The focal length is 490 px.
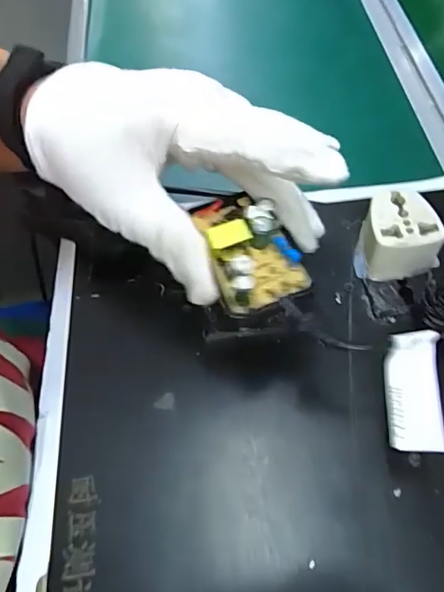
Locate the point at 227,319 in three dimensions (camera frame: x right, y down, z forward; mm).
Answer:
(4, 11, 250)

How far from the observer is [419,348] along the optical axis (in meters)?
0.20

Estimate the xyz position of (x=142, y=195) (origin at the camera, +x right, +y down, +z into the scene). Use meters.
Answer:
(-0.033, -0.043, 0.204)

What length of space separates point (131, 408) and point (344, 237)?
163 mm

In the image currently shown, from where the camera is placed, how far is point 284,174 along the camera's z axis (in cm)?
17.2

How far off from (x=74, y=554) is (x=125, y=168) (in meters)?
0.16

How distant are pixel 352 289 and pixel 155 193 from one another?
119mm

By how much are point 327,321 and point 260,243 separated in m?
0.07

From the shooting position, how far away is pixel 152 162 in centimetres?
19.5

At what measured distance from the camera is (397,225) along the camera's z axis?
23.6 cm

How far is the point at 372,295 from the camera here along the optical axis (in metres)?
0.25

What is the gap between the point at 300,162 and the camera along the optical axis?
6.60 inches

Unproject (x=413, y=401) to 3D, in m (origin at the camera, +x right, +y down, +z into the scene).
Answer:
(0.077, 0.041, 0.192)

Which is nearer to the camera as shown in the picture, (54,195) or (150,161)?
(150,161)

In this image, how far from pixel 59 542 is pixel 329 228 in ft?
0.66

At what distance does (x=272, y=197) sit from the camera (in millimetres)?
205

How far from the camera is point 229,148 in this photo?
0.17m

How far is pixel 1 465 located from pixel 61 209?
125mm

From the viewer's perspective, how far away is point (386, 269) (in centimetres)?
25.0
